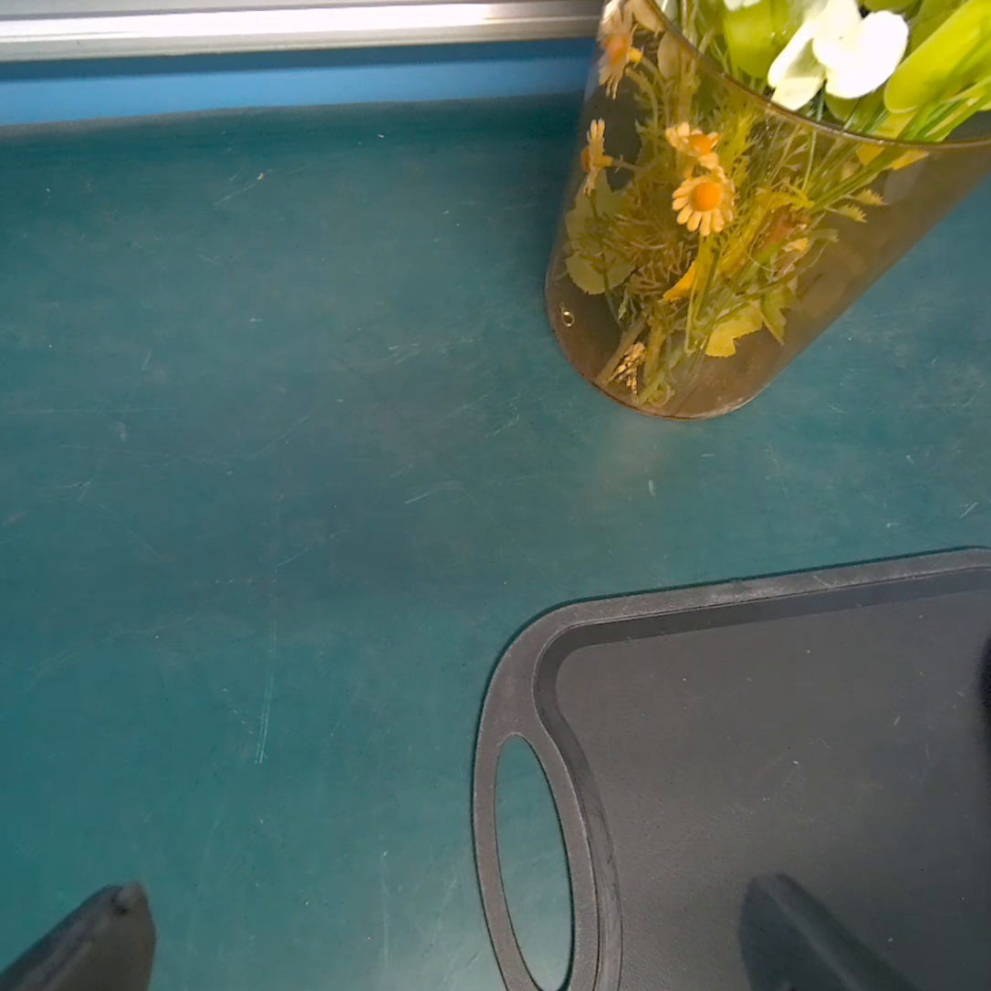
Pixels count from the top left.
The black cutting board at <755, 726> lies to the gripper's right.
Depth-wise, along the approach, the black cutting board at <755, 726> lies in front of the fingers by 152 millimeters.
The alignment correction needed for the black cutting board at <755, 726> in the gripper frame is 141 millimeters right and 117 millimeters down.
